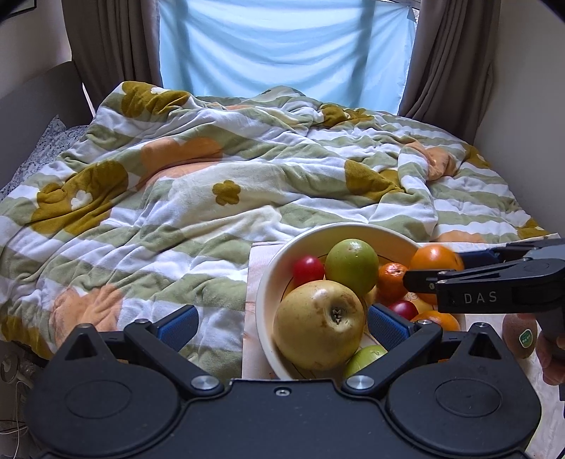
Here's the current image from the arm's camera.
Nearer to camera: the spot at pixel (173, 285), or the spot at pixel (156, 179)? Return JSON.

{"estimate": "spot at pixel (173, 285)"}

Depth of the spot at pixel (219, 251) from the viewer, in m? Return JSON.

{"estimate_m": 0.514}

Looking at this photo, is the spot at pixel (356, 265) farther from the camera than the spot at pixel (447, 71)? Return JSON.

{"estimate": false}

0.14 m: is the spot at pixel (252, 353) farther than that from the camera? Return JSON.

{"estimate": true}

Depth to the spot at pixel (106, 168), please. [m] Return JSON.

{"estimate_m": 0.579}

